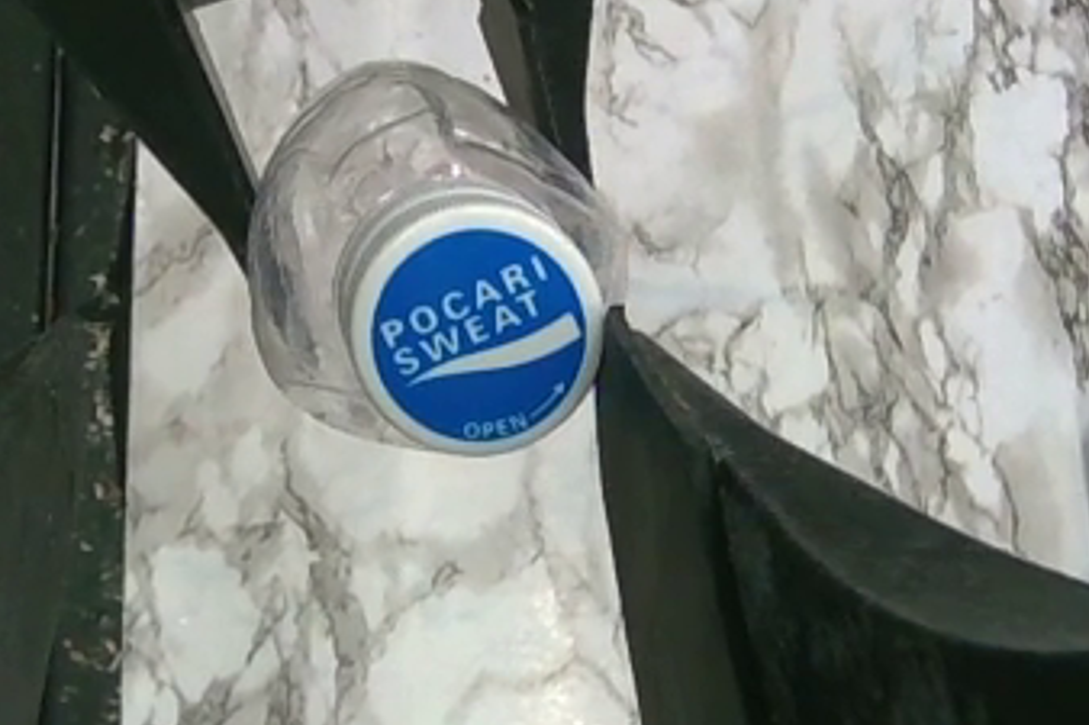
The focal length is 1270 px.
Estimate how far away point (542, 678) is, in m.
0.480
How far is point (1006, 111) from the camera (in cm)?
51.5
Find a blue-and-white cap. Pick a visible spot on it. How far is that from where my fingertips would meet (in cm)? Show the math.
Where the fingertips would meet: pixel (336, 361), depth: about 14.9 cm
Blue-and-white cap: pixel (468, 301), depth: about 14.0 cm
Forward = object depth - fingertip depth = 14.0 - 14.9 = -0.9 cm
Right of the fingertips: about 1.5 cm
Down from the fingertips: about -0.8 cm
Straight-line distance = sqrt(forward^2 + right^2 + down^2) = sqrt((-0.9)^2 + 1.5^2 + (-0.8)^2) = 1.9 cm
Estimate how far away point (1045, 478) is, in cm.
49.2
